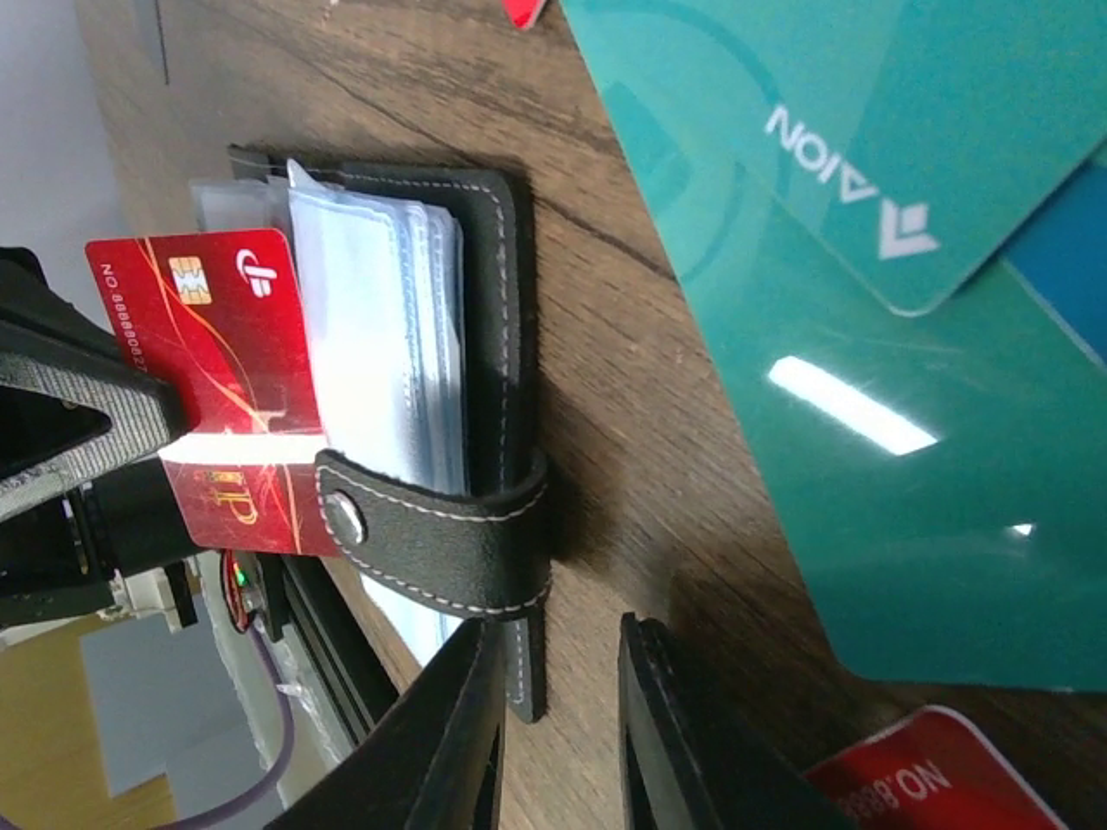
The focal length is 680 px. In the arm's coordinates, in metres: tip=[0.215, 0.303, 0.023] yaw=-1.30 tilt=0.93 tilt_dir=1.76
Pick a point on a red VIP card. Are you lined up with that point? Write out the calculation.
Red VIP card: pixel (204, 315)
Spot straight below the gripper: (627, 624)
Gap right in the image ≈ -0.114 m
Gap up in the image ≈ 0.032 m
Image right, in the arm's axes = (cos(yaw), sin(yaw)) = (cos(-1.30), sin(-1.30)) = (0.267, -0.964)
Image up, in the arm's axes = (-sin(yaw), cos(yaw)) = (0.964, 0.267)
Move = gap right · image right + gap up · image up = -0.114 · (0.267, -0.964) + 0.032 · (0.964, 0.267) = (0.000, 0.118) m
Target = tip + move = (0.215, 0.303) + (0.000, 0.118) = (0.215, 0.421) m
Distance to move = √(0.000² + 0.118²) = 0.118 m
Lined up (within 0.02 m)? 0.118 ≥ 0.02, so no
